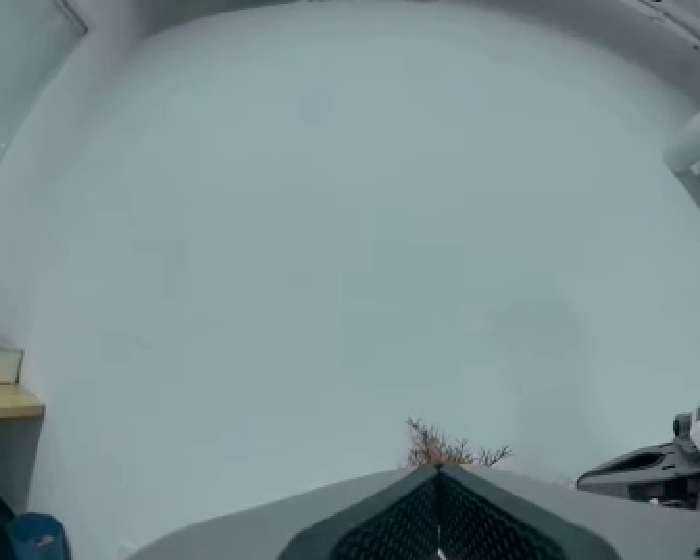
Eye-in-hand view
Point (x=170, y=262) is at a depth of 32.3 inches.
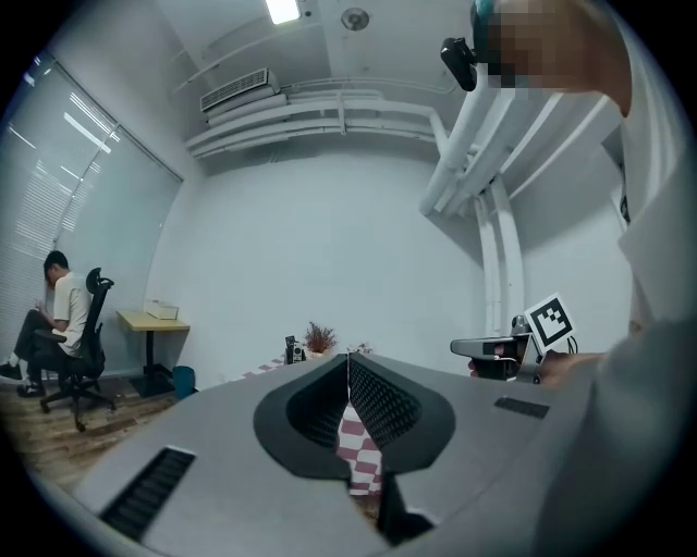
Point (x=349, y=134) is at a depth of 61.4 inches.
